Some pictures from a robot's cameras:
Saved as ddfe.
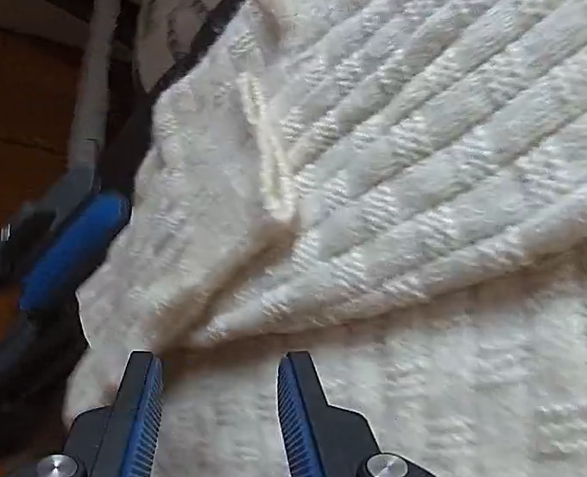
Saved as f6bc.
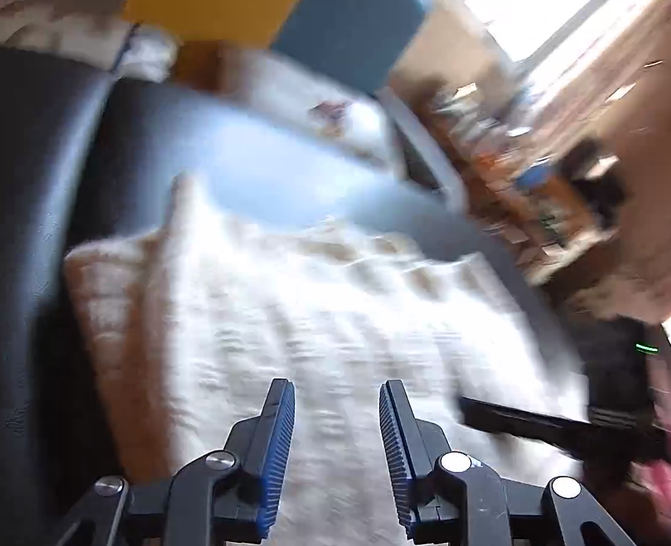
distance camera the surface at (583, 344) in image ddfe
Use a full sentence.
From the look of it, the surface at (583, 344) in image ddfe is 4.5 inches from the camera.
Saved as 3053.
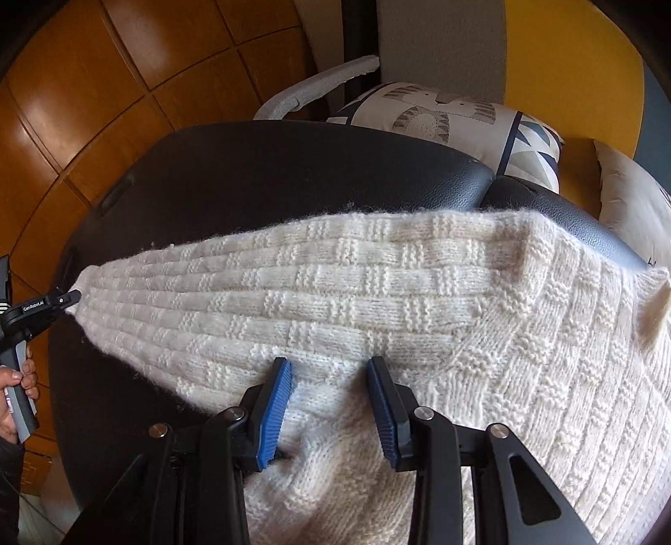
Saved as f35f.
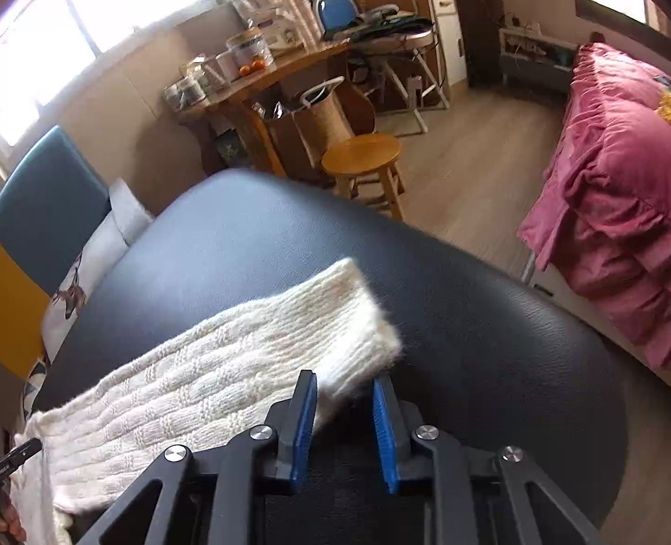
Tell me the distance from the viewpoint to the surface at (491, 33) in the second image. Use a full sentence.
The surface at (491, 33) in the second image lies at roughly 50.7 inches from the camera.
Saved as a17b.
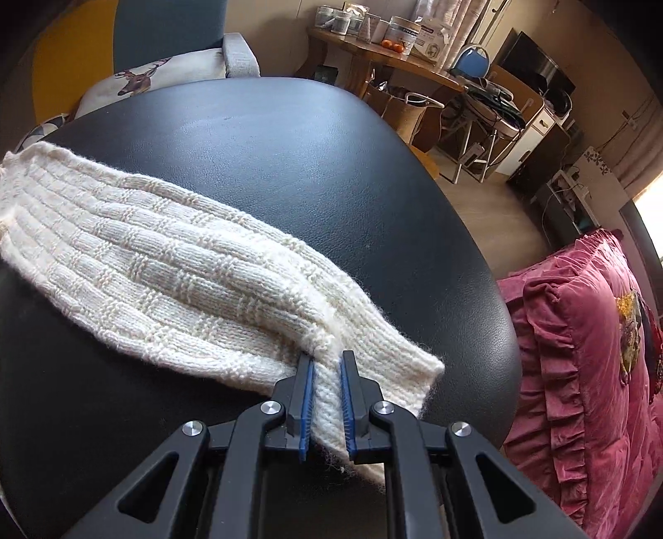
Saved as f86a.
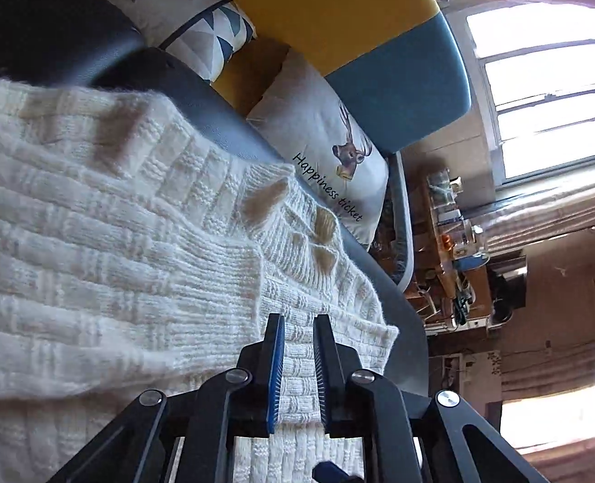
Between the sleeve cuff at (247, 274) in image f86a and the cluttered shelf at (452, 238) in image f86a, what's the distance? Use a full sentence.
The sleeve cuff at (247, 274) in image f86a and the cluttered shelf at (452, 238) in image f86a sit about 53.5 inches from each other.
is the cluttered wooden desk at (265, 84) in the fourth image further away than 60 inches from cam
no
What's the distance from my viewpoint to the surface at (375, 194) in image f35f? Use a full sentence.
From the lens, the surface at (375, 194) in image f35f is about 39.6 inches away.
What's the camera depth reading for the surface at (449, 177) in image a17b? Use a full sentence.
The distance from the camera to the surface at (449, 177) in image a17b is 48.4 inches.
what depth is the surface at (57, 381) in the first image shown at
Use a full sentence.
The depth of the surface at (57, 381) in the first image shown is 8.7 inches.
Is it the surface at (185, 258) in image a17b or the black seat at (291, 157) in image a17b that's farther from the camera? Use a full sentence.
Seen from the camera, of the surface at (185, 258) in image a17b and the black seat at (291, 157) in image a17b the further one is the black seat at (291, 157) in image a17b.
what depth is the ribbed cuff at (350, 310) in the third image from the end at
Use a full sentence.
Measured from the camera, the ribbed cuff at (350, 310) in the third image from the end is 6.0 inches away.
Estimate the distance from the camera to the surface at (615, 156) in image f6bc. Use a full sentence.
The surface at (615, 156) in image f6bc lies at roughly 85.3 inches from the camera.
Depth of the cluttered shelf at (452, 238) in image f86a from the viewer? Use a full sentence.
The distance between the lens and the cluttered shelf at (452, 238) in image f86a is 50.3 inches.
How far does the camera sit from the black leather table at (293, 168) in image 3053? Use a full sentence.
Seen from the camera, the black leather table at (293, 168) in image 3053 lies at a depth of 9.5 inches.
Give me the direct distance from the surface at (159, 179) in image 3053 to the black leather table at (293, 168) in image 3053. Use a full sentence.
Measured in 3D, the distance from the surface at (159, 179) in image 3053 to the black leather table at (293, 168) in image 3053 is 11.4 inches.
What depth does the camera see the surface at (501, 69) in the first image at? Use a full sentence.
The surface at (501, 69) in the first image sits 5.5 inches from the camera.
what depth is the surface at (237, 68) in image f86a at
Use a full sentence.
Looking through the camera, the surface at (237, 68) in image f86a is about 23.7 inches away.
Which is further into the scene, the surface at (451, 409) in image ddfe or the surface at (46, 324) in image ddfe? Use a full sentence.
Between the surface at (451, 409) in image ddfe and the surface at (46, 324) in image ddfe, the object deeper in the scene is the surface at (46, 324) in image ddfe.
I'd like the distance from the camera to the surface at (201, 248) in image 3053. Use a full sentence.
The camera sees the surface at (201, 248) in image 3053 at a depth of 7.0 inches.
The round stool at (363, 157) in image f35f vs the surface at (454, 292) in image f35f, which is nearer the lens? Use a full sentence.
Between the round stool at (363, 157) in image f35f and the surface at (454, 292) in image f35f, the one that comes first in depth is the surface at (454, 292) in image f35f.
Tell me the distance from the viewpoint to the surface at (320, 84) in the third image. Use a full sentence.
The surface at (320, 84) in the third image sits 20.5 inches from the camera.
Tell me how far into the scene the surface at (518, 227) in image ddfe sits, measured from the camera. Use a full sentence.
The estimated depth of the surface at (518, 227) in image ddfe from the camera is 5.1 inches.
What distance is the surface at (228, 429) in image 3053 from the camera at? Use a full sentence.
The surface at (228, 429) in image 3053 has a depth from the camera of 2.5 inches.
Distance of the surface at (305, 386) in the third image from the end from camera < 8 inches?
yes
